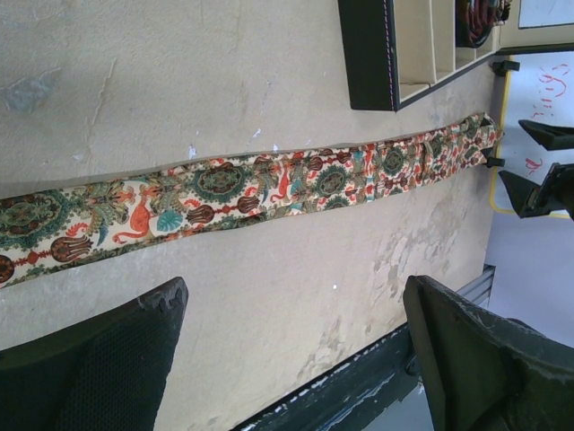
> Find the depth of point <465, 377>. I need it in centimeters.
9.9 centimeters
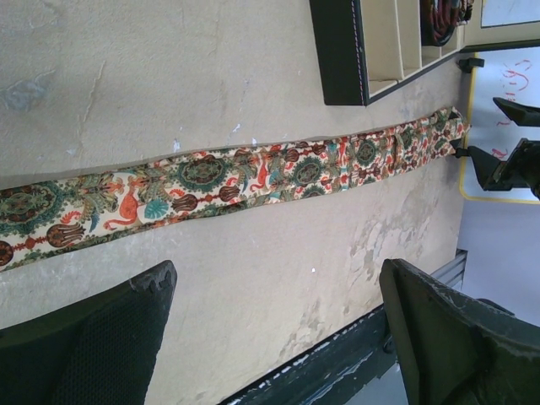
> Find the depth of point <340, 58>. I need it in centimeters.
32.1 centimeters
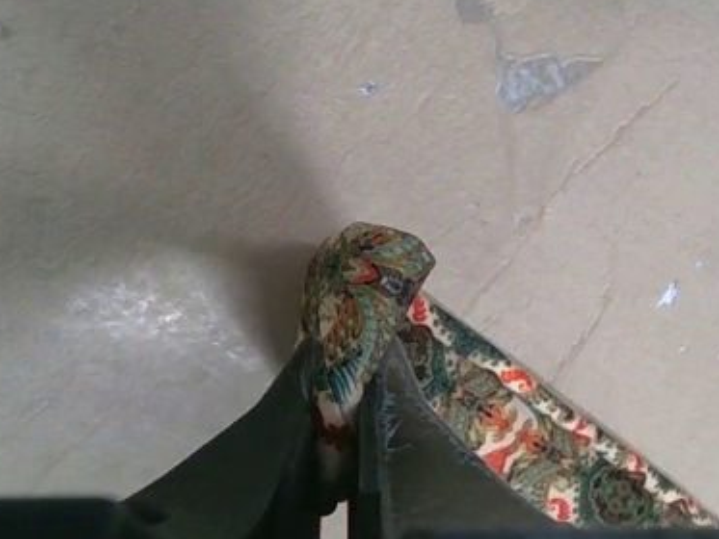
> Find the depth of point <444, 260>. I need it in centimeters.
19.3 centimeters
